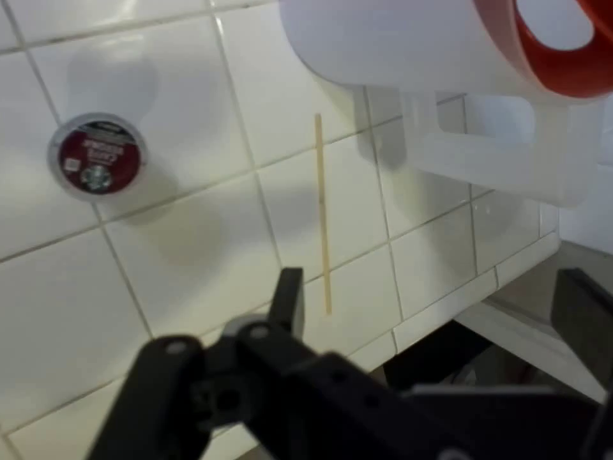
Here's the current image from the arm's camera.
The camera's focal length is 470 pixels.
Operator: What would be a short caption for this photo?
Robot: Gripper above a white tiled counter
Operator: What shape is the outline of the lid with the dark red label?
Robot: Round
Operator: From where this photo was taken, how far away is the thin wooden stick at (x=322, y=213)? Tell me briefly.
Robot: The camera is 39.8 cm from the thin wooden stick at (x=322, y=213).
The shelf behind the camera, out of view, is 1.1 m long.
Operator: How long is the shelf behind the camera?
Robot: 1.1 m
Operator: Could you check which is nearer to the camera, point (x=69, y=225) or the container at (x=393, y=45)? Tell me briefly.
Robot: The container at (x=393, y=45).
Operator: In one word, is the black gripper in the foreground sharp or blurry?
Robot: Blurry
